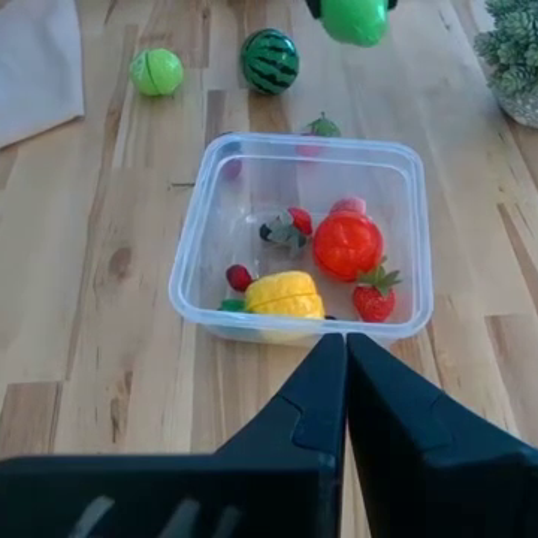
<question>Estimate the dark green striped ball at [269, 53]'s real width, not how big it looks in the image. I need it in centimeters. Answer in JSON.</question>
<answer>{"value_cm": 5.7}</answer>
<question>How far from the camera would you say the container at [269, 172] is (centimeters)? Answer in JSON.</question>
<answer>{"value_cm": 40.8}</answer>
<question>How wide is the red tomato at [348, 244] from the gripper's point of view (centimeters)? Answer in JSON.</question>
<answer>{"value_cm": 5.2}</answer>
